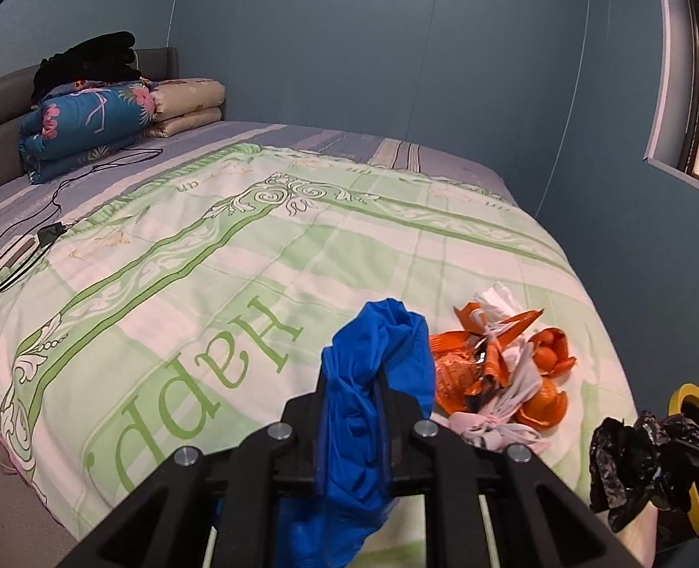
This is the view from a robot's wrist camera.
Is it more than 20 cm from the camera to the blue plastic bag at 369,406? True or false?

false

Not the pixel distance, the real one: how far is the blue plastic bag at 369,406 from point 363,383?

0.9 cm

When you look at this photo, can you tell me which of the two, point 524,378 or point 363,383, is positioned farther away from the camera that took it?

point 524,378

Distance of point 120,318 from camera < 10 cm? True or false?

false

